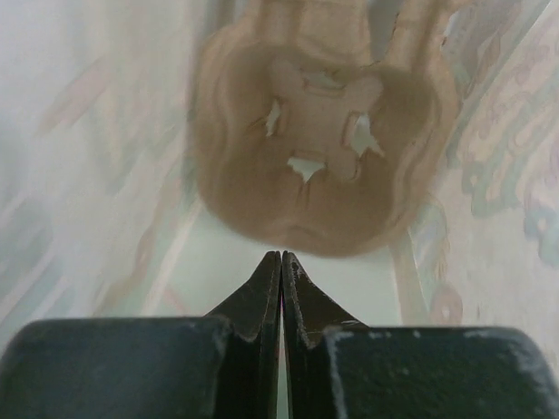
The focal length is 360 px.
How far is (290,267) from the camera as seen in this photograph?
120 millimetres

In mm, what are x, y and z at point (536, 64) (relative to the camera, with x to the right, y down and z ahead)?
(131, -74, 179)

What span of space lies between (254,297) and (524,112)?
0.189 m

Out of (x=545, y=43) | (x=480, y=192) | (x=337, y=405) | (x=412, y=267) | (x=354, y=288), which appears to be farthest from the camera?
(x=354, y=288)

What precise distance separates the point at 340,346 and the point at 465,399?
0.036 ft

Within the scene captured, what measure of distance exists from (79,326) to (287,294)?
67 mm

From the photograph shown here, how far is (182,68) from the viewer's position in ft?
0.655

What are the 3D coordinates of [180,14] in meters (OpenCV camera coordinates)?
(-0.053, -0.103, 0.190)

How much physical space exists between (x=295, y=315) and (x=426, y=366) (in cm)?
5.2

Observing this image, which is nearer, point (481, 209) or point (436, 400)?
point (436, 400)

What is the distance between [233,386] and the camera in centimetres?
3.9

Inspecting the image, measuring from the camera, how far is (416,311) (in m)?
0.312

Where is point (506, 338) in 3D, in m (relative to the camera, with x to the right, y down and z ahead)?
(0.021, 0.012, 0.032)

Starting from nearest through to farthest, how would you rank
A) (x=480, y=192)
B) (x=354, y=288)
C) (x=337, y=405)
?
(x=337, y=405) < (x=480, y=192) < (x=354, y=288)

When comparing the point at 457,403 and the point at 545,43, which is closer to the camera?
the point at 457,403

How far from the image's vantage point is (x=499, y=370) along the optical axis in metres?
0.030

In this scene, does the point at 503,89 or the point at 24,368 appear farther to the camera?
the point at 503,89

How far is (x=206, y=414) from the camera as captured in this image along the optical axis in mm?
29

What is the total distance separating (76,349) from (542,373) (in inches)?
1.64

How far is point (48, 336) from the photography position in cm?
3.3

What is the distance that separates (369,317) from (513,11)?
0.252 meters

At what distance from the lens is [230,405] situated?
0.038m

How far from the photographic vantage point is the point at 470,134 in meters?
0.206
